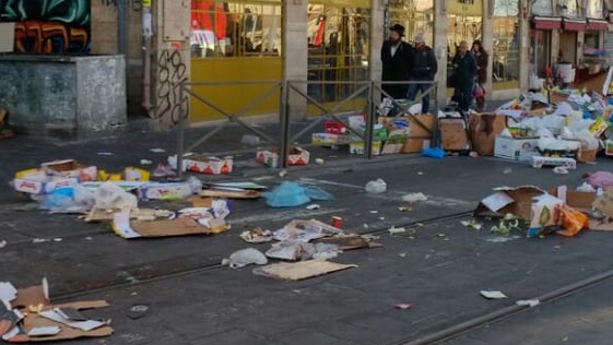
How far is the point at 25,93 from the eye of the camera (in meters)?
12.9

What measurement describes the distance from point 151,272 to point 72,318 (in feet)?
4.05

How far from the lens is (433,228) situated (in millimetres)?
8453

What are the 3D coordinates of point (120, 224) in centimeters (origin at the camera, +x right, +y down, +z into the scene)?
(-157, 43, 794)

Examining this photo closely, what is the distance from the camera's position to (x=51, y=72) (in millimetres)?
12717

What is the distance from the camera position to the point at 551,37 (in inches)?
1292

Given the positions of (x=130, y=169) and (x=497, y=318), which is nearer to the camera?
(x=497, y=318)

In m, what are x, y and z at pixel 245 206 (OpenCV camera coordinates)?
(-0.61, 0.35, 9.30)

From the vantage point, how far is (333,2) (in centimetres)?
1923

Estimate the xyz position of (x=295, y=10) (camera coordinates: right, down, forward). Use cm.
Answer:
(-21, -322, 1770)

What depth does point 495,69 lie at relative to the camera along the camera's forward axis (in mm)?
28276

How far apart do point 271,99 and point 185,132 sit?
5.35 m

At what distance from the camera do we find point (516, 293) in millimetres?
6191

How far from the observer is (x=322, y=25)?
1904 centimetres

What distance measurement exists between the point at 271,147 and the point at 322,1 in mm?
6426

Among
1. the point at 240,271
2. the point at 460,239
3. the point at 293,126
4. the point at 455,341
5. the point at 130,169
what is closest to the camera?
the point at 455,341

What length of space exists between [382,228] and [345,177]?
3042 millimetres

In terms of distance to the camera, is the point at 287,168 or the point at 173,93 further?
the point at 173,93

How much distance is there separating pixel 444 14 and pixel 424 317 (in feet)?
63.3

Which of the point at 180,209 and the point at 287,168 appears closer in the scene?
the point at 180,209

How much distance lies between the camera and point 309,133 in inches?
570

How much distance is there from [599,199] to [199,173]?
483 cm

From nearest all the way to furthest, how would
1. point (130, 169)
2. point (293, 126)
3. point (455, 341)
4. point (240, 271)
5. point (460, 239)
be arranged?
point (455, 341), point (240, 271), point (460, 239), point (130, 169), point (293, 126)
